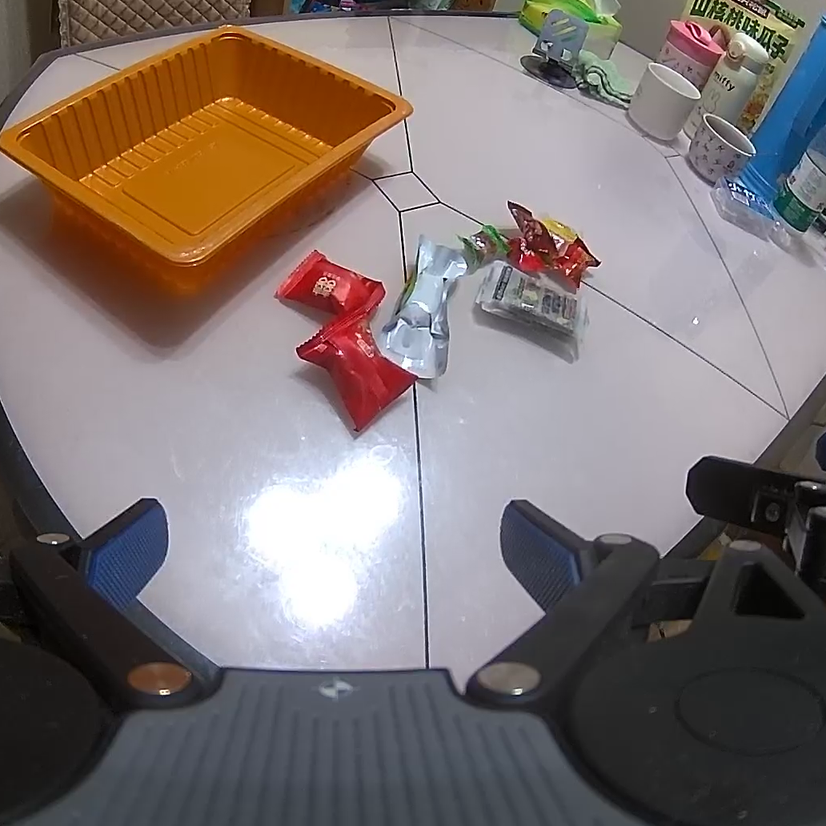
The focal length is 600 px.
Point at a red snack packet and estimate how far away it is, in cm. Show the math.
Pixel: (370, 381)
Edge pixels: (325, 325), (386, 405)
Span in pixels = √((386 − 325)² + (405 − 325)²) = 101 px
True span ≈ 6.1 cm
Depth = focal length × true span / span in pixels = 600 × 6.1 / 101 = 36.2 cm
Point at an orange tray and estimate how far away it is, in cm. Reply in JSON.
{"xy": [210, 139], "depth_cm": 50.6}
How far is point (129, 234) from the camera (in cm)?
33.7
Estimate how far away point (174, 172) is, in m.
0.473
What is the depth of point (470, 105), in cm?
63.2
